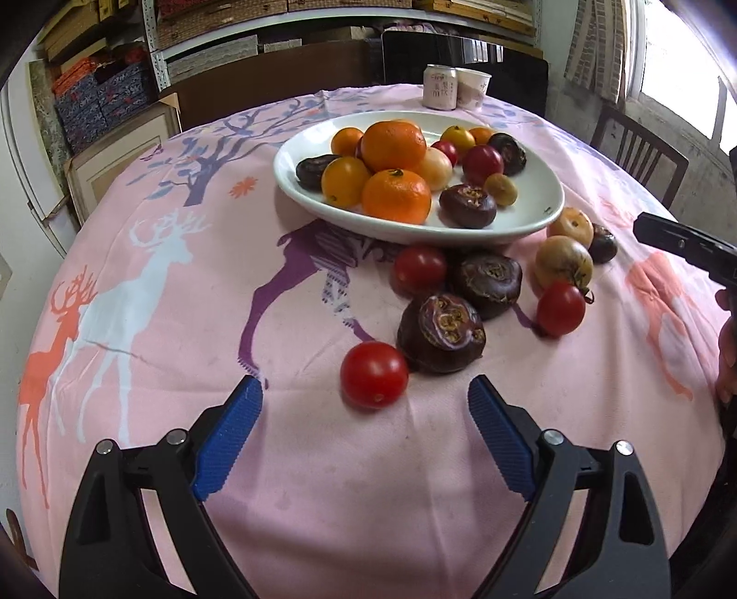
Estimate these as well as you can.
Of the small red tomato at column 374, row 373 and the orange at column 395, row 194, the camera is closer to the small red tomato.
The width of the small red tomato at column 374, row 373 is 28 mm.
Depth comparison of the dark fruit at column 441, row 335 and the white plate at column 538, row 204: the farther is the white plate.
